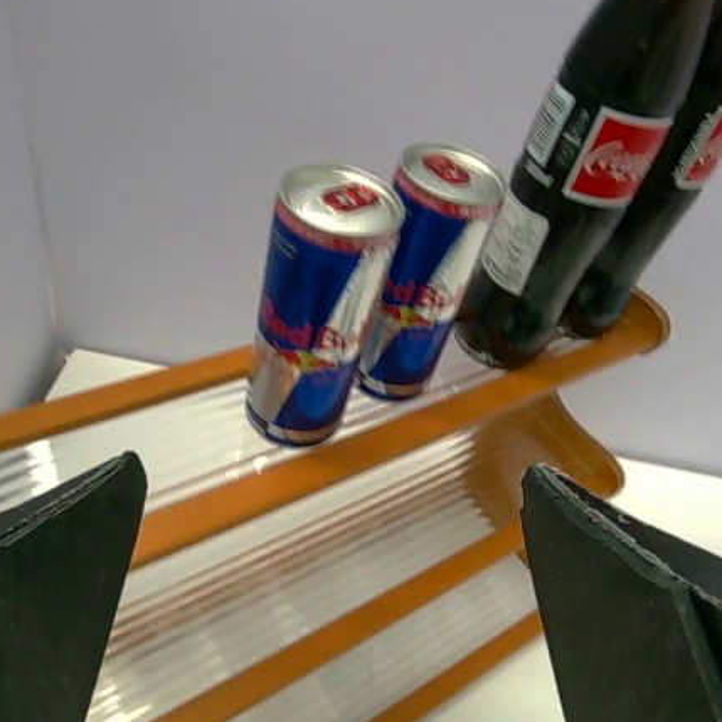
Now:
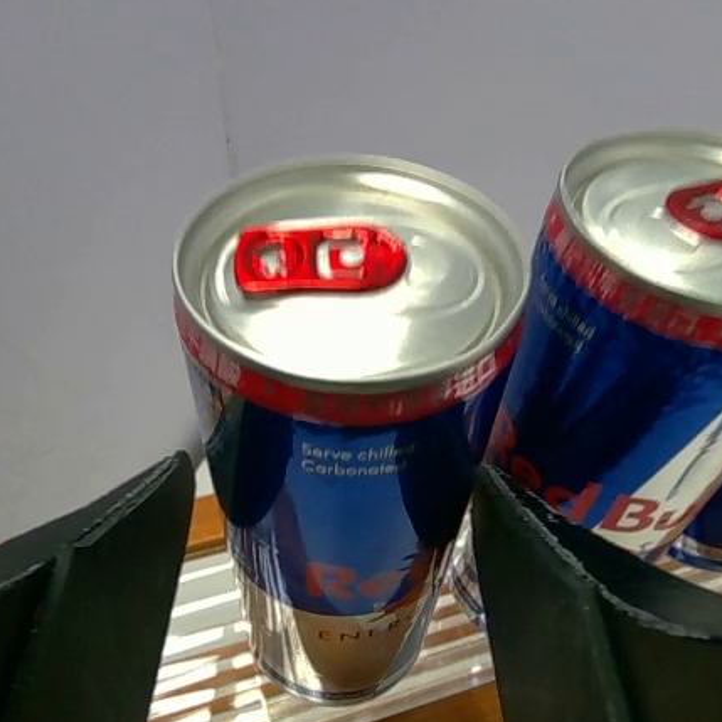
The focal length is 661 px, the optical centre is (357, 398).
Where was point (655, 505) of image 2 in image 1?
[336, 333]
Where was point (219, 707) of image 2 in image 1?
hidden
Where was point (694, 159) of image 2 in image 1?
[333, 176]
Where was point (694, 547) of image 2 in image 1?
[382, 387]
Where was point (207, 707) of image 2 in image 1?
hidden
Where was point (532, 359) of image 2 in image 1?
[275, 267]
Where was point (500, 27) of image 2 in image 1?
[250, 72]
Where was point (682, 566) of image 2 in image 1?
[381, 402]
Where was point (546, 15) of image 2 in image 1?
[281, 67]
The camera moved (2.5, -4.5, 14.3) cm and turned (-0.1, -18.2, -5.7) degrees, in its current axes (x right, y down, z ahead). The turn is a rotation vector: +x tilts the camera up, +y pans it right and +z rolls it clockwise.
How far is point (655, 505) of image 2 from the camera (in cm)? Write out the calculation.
In image 1: (336, 333)
Lens distortion: small
Corrected for the turn = (336, 333) rotated by (0.1, 18.2, 5.7) degrees = (558, 338)
Parallax in y = 338 - 505 = -167 px
Pixels from centre = 338 - 398 = -60 px
Depth = (focal length * move down - pixels from centre * move ahead) / parallax = (661 * (-4.5) - (-60) * 14.3) / (-167) = (-2974.5 - (-858)) / (-167) = -2116.5 / (-167) = 12.7 cm
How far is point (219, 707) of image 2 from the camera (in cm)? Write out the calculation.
In image 1: hidden, so can't triangulate
Estimated depth ≈ 17.9 cm
